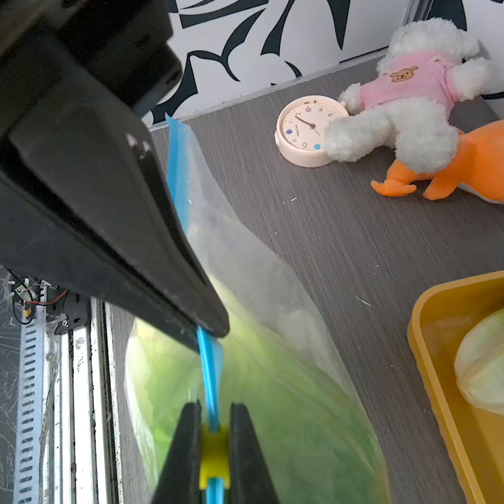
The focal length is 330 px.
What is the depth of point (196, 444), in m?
0.077
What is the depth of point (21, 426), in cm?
46.1
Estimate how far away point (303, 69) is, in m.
0.722
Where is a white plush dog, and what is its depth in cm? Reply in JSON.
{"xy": [425, 79], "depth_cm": 48.6}
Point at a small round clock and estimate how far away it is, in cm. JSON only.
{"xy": [306, 116], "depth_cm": 57.7}
